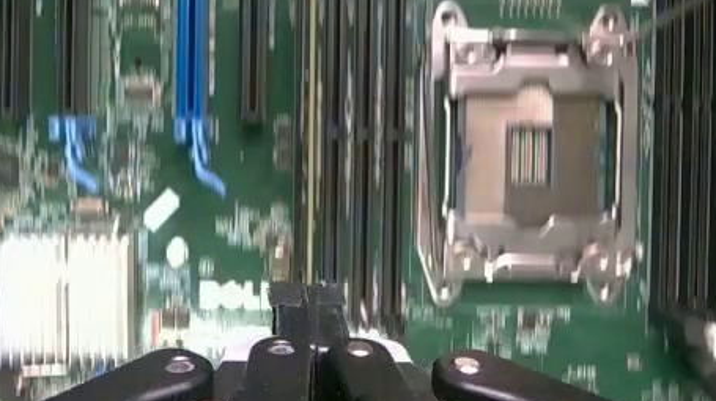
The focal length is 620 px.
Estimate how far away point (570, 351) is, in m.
0.22
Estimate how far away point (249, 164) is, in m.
0.21
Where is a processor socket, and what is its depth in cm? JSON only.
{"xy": [529, 139], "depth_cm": 21.2}
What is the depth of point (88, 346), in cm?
20.7
